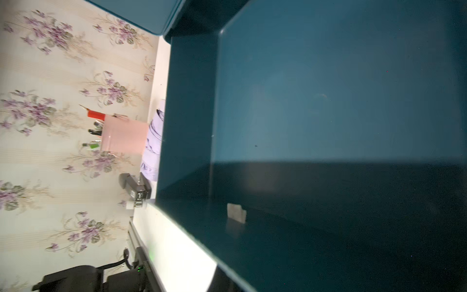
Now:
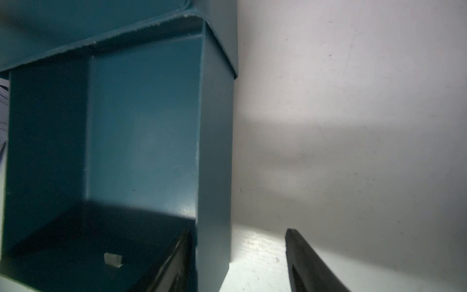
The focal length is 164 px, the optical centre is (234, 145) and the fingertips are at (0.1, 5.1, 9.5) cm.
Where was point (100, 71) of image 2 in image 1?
[226, 44]
